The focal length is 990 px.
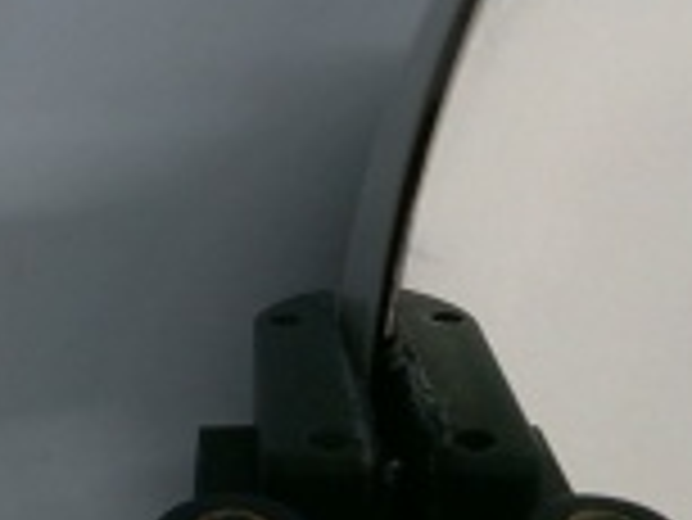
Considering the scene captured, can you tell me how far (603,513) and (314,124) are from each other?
9.8 cm

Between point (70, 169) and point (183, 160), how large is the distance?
18mm

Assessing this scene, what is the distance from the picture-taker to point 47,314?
5.26 inches

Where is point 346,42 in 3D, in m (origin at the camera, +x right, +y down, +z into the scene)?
(0.000, -0.037, 0.169)

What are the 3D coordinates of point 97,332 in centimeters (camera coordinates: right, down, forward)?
(-3.5, 1.0, 13.7)

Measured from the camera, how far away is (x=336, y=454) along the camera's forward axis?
0.250 feet

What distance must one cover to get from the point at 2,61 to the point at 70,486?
0.061 m

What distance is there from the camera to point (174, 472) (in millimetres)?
138

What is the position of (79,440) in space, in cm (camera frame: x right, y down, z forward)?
(-3.7, 2.5, 13.2)

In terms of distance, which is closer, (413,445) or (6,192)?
(413,445)

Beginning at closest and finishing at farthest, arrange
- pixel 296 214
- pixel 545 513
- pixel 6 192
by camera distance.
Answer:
pixel 545 513 → pixel 6 192 → pixel 296 214

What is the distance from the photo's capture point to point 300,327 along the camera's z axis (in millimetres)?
101

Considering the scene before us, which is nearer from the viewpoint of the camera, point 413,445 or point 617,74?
point 413,445

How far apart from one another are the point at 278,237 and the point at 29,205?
0.039 metres

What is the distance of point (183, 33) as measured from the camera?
0.153 metres

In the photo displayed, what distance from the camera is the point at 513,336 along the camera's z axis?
162 mm

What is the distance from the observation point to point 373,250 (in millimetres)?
104

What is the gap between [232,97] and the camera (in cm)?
15.5

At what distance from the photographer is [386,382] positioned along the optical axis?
0.094 metres

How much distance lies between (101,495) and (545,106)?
0.300 ft

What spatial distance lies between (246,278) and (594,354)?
6.2cm

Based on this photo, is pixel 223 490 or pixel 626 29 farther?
pixel 626 29

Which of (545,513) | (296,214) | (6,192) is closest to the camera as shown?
(545,513)
